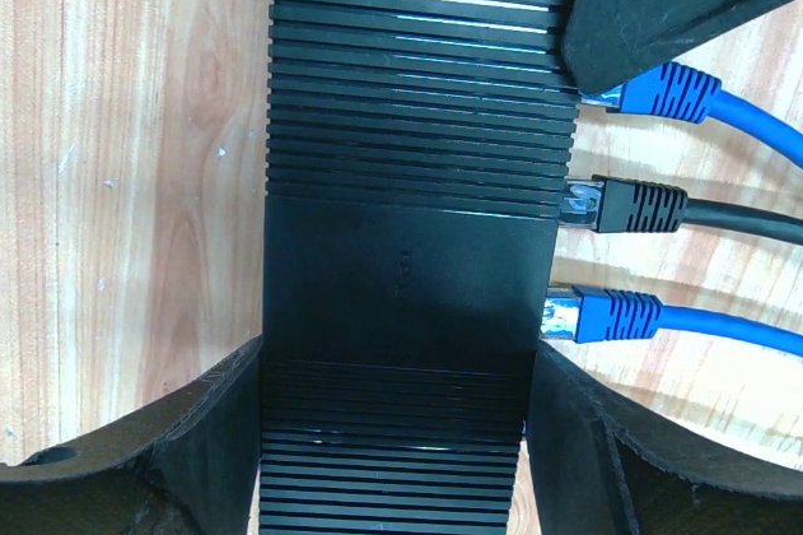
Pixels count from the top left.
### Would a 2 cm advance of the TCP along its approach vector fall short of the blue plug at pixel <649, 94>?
yes

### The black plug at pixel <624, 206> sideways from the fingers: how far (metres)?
right by 0.054

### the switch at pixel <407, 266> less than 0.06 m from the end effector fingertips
yes

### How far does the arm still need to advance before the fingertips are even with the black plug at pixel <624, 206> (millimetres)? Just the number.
17

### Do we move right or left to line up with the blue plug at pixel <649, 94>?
right

